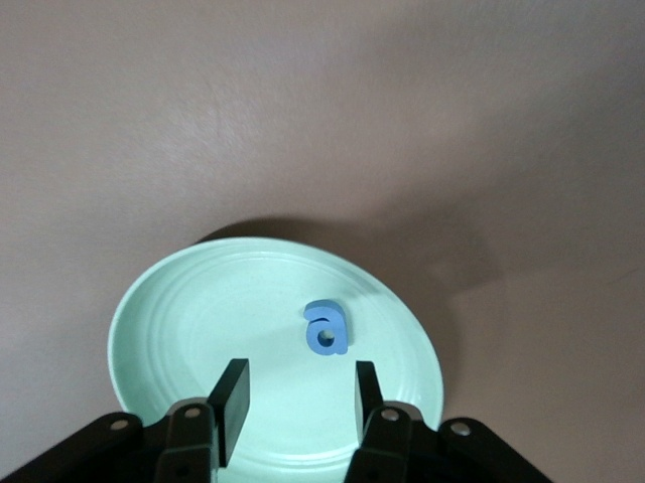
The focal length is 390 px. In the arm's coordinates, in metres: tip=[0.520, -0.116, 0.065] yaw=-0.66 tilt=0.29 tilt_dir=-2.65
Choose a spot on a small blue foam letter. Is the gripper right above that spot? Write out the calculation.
Small blue foam letter: at (326, 316)
Where the gripper would land: (320, 316)
Offset right in the image ~ 0.003 m
Offset up in the image ~ 0.001 m
Image right, in the arm's axes = (cos(yaw), sin(yaw)) = (cos(-0.66), sin(-0.66)) = (0.790, -0.613)
Image up, in the arm's axes = (-sin(yaw), cos(yaw)) = (0.613, 0.790)
Move = offset right * image right + offset up * image up = 0.003 * (0.790, -0.613) + 0.001 * (0.613, 0.790) = (0.003, -0.001) m
Target = tip + move = (0.520, -0.116) + (0.003, -0.001) = (0.523, -0.117) m
Length of the move = sqrt(0.003**2 + (-0.001)**2) = 0.003 m
Lined up (within 0.02 m)? 0.003 < 0.02, so yes
